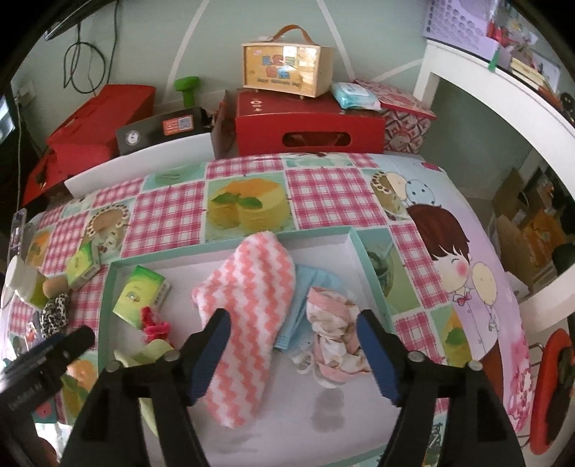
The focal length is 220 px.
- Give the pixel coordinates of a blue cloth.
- (294,317)
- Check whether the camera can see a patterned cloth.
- Yep.
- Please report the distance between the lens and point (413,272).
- 245 millimeters.
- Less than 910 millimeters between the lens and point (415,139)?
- Yep.
